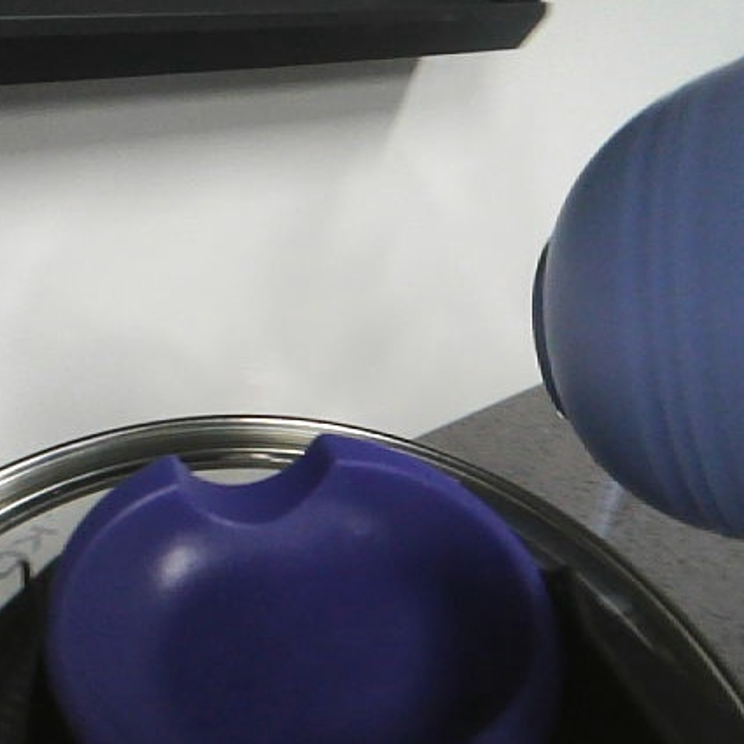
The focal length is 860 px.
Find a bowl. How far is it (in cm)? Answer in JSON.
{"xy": [678, 324], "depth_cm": 22.8}
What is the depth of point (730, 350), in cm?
21.9
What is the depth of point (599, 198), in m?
0.253
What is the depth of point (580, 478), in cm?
62.6
